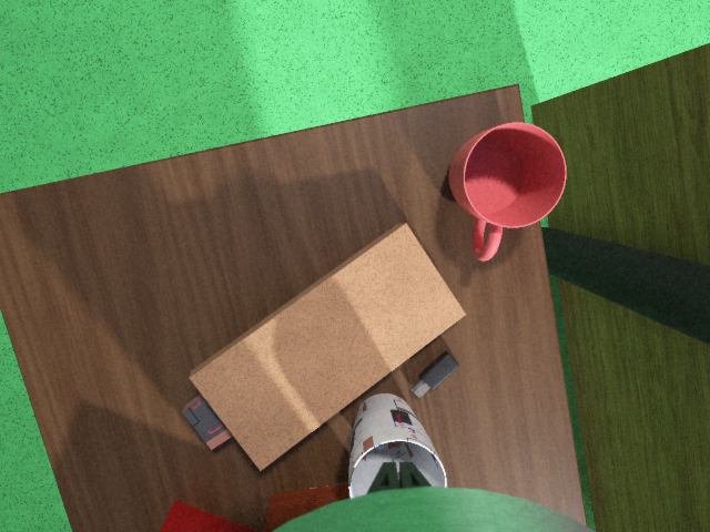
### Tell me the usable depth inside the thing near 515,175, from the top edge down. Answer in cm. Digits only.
8

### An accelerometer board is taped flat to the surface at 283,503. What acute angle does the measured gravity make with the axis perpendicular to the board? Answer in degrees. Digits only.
90

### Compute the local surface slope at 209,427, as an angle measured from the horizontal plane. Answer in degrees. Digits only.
0

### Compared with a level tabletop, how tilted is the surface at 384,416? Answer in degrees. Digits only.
86

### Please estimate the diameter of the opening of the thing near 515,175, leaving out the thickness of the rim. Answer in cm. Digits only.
8

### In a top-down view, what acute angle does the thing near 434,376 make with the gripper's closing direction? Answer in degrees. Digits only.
43

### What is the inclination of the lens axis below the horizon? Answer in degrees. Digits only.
81

